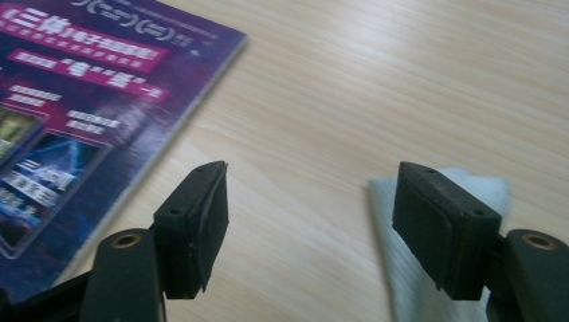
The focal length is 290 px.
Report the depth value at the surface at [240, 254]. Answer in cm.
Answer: 16 cm
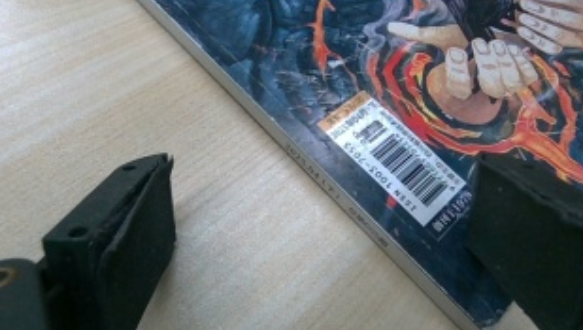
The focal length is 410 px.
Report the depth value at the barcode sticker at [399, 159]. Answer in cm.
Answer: 11 cm
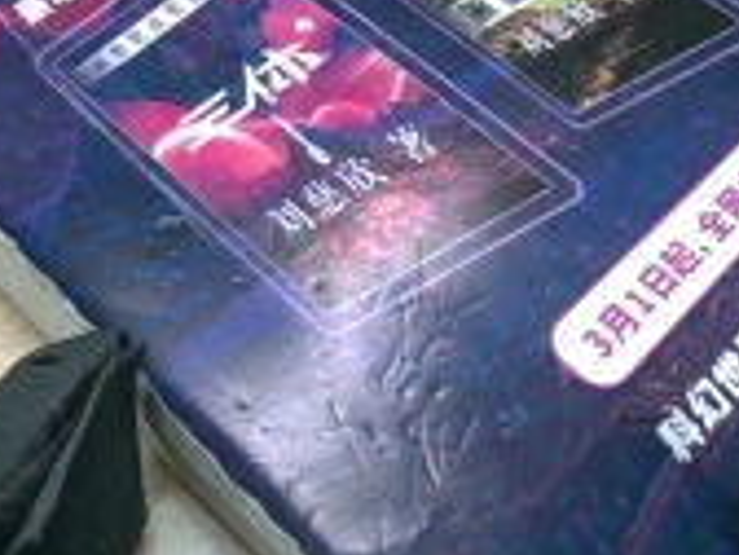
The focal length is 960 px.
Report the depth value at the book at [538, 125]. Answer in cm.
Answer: 12 cm
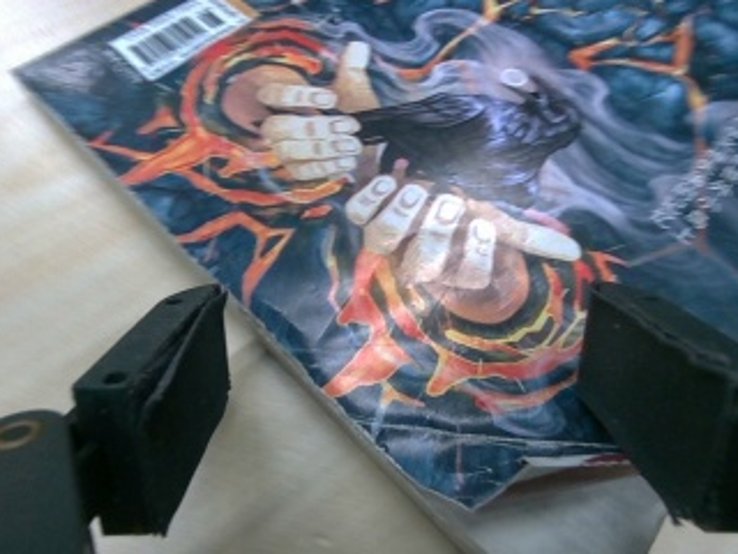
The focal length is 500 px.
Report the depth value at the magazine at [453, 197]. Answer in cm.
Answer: 13 cm
